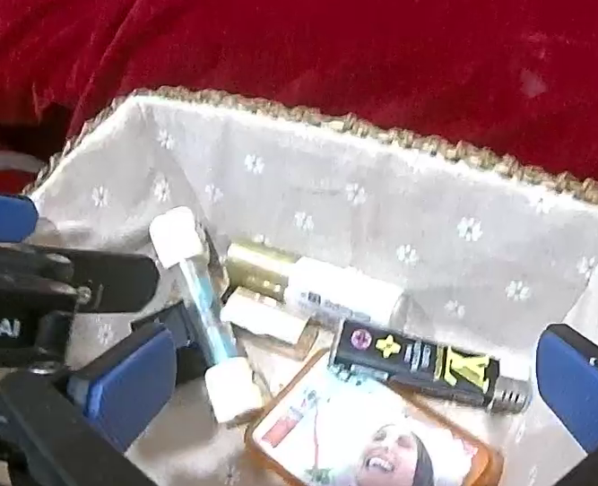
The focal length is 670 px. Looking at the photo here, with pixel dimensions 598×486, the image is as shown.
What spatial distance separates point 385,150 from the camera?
23.8cm

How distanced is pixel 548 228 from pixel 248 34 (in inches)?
5.76

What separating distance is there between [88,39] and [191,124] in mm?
81

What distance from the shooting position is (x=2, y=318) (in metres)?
0.14

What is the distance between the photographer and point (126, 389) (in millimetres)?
111

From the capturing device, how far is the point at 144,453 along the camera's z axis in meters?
0.28

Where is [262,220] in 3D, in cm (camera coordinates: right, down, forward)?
(-1.6, -1.0, 29.3)

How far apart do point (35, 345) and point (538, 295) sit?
6.98 inches

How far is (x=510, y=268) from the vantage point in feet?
0.78

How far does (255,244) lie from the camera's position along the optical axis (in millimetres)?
301

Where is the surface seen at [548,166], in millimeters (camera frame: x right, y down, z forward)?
(87, -26, 223)

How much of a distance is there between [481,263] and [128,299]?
5.15 inches

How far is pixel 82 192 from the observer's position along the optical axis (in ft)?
0.91

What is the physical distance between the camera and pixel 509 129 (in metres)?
0.23

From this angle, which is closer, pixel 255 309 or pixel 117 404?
pixel 117 404

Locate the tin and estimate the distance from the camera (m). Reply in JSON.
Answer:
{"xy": [377, 452], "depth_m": 0.241}

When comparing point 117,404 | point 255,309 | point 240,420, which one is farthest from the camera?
point 255,309

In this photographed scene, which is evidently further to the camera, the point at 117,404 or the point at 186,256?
the point at 186,256
